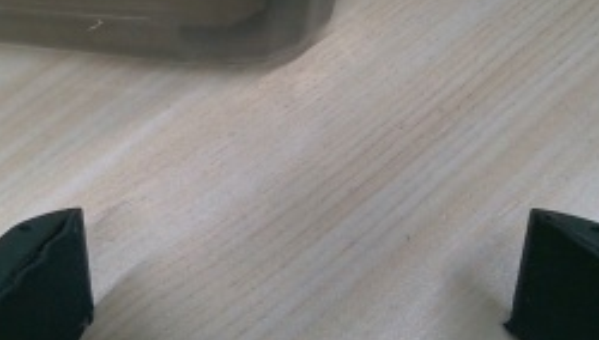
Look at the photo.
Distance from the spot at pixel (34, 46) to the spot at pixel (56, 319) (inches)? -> 3.4
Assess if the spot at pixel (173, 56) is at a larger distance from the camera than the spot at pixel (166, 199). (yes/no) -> yes
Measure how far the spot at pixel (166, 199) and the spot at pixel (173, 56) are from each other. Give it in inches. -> 1.6
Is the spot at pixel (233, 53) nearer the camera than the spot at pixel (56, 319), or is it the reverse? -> spot at pixel (56, 319)
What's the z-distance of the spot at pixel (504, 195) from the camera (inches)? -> 4.6
